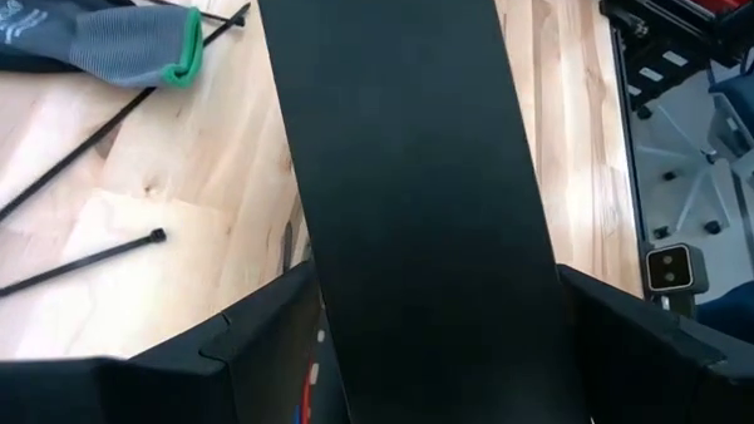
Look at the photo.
how do i move the hand so it points straight at the grey glove at pixel [127, 40], left/right and up/down
In millimetres, please. A rough figure will do. Digits only. Positive means left and up.
Answer:
205, 73
Quick one: depth of the grey glove at pixel [127, 40] (millimetres)? A rough figure will do. Digits only.
Answer:
281
